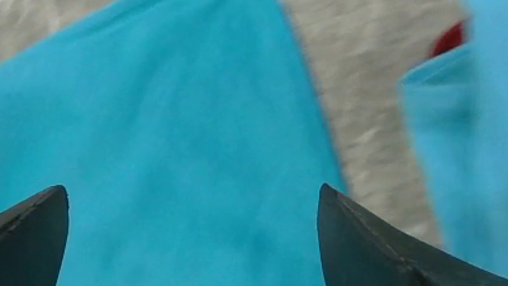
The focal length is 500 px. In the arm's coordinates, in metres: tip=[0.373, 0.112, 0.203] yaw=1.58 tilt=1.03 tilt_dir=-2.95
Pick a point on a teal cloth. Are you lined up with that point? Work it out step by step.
Teal cloth: pixel (167, 108)
Where the gripper would land if it went straight down: (287, 200)
Error right in the picture ~ -0.085 m
Error up in the picture ~ 0.067 m
Picture right, in the arm's axes = (cos(yaw), sin(yaw)) = (cos(1.58), sin(1.58)) = (-0.009, 1.000)
Picture up, in the arm's axes = (-sin(yaw), cos(yaw)) = (-1.000, -0.009)
Move = error right * picture right + error up * picture up = -0.085 * (-0.009, 1.000) + 0.067 * (-1.000, -0.009) = (-0.066, -0.086) m
New position = tip + move = (0.373, 0.112) + (-0.066, -0.086) = (0.307, 0.026) m
Distance to move = sqrt((-0.066)**2 + (-0.086)**2) = 0.108 m
Lined up (within 0.02 m)? 0.108 >= 0.02, so no
